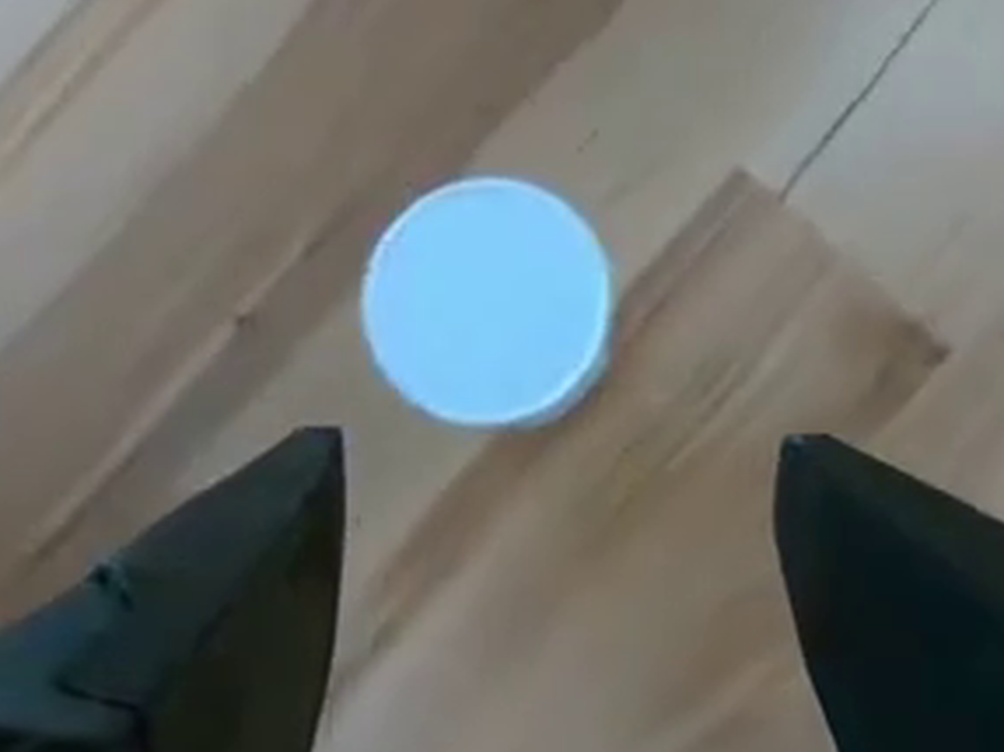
- Not the length, the width: how wide is the upright white-capped bottle in mm? Format: JSON
- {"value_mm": 27}
